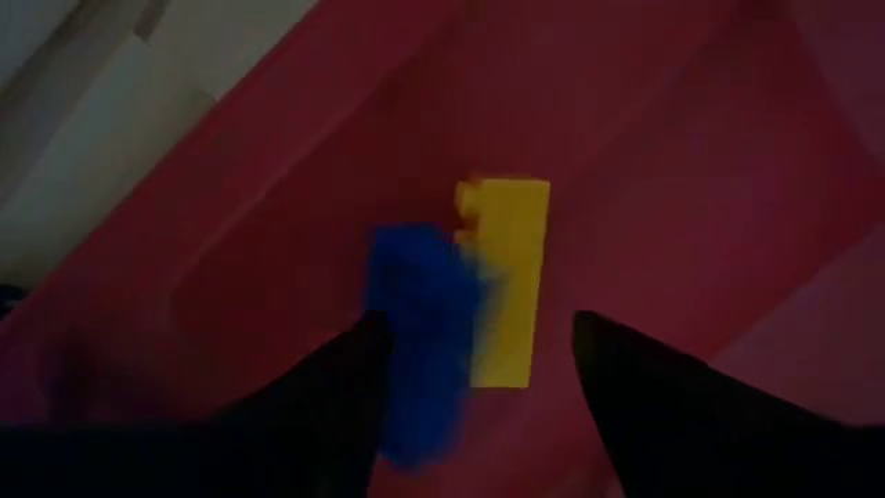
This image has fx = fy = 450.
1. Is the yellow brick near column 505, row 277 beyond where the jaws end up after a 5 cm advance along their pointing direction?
No
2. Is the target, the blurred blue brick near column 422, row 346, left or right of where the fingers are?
left
